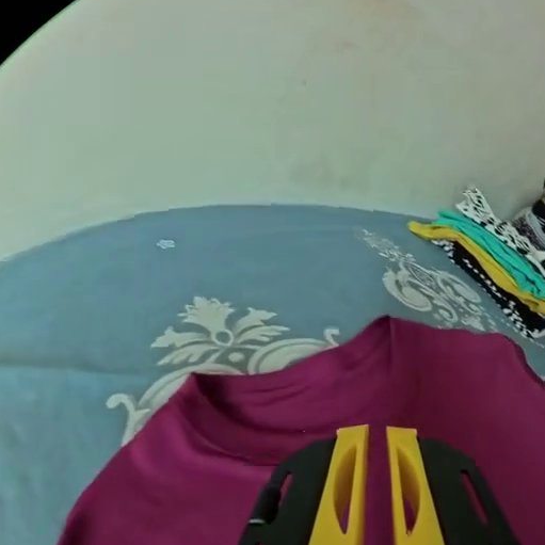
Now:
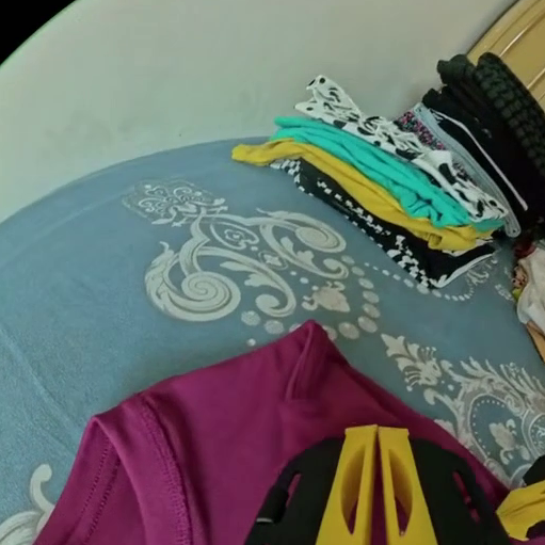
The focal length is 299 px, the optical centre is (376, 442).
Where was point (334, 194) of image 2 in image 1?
[473, 269]
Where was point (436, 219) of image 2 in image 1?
[536, 292]
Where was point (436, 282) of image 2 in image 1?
[532, 333]
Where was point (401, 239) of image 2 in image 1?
[512, 303]
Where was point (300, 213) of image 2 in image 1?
[454, 275]
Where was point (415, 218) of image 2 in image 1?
[523, 290]
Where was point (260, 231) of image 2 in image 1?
[435, 279]
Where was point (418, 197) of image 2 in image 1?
[526, 278]
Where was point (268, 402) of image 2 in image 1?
[451, 351]
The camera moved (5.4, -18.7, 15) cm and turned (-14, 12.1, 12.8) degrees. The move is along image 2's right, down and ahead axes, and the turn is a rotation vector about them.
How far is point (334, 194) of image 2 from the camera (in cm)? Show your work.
Match in image 1: (473, 269)
Lens distortion: too large to triangulate
Estimated depth ~ 32.8 cm
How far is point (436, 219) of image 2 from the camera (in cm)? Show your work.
Match in image 1: (536, 292)
Lens distortion: too large to triangulate
Estimated depth ~ 28.7 cm
